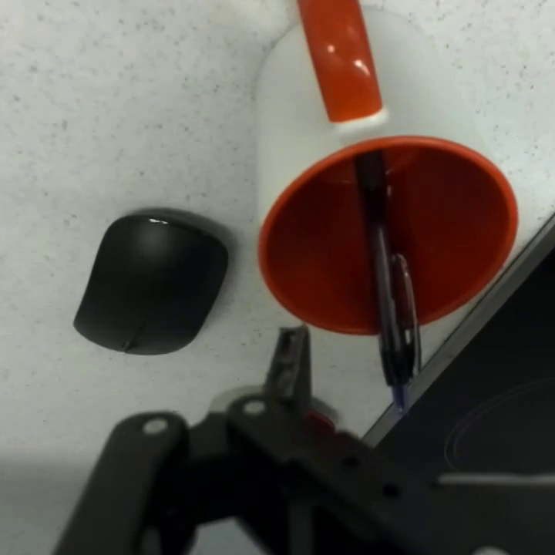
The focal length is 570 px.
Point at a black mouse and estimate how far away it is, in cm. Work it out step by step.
Position in the image: (153, 285)
Endpoints: (94, 261), (214, 302)
Size in the image = √((214 - 94)² + (302 - 261)²) = 127 px
Real size ≈ 6.2 cm
Distance = focal length · real size / size in the image = 570 · 6.2 / 127 = 27.8 cm
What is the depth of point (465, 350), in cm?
38.8
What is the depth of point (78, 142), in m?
0.246
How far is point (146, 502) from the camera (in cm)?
8.9
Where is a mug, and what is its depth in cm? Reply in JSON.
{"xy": [291, 109], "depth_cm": 17.3}
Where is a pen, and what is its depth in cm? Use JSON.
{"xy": [381, 263], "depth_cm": 20.3}
